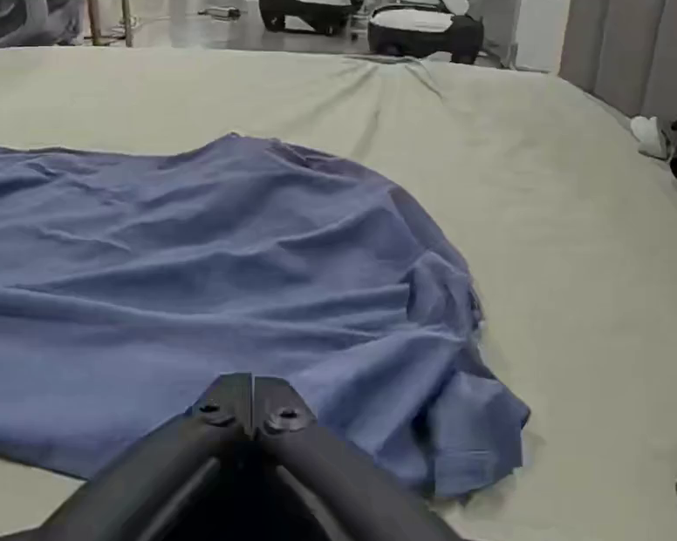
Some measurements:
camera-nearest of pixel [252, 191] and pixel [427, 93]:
Pixel [252, 191].
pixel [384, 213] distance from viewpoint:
0.379 meters.
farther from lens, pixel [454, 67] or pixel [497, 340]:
Pixel [454, 67].
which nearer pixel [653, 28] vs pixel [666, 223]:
Pixel [666, 223].
